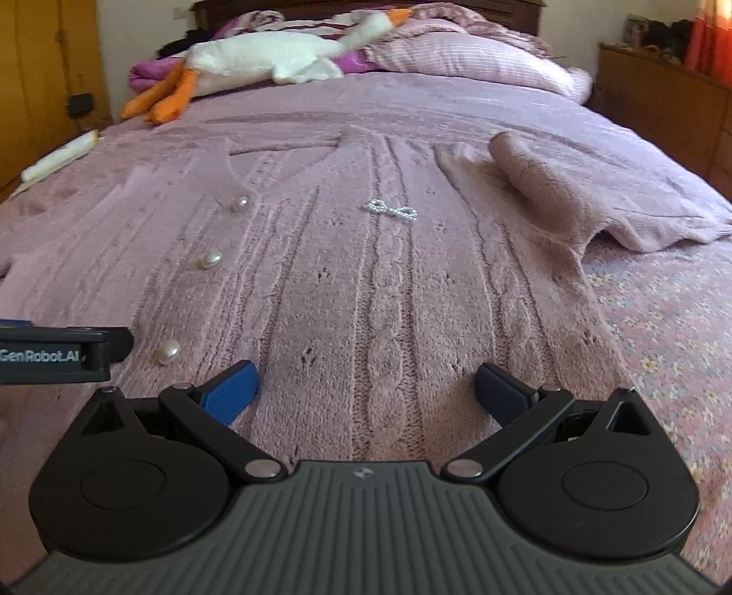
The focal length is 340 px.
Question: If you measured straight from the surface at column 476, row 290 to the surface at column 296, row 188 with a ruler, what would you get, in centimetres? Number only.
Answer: 17.2

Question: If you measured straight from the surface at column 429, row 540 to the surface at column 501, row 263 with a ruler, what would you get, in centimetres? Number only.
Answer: 17.9

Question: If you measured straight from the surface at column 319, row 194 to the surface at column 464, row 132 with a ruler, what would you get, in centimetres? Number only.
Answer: 26.2

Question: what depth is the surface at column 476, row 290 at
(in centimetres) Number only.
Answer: 17.7

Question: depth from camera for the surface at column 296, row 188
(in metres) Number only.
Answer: 0.271

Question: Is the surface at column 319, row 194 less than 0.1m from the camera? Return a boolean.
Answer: false

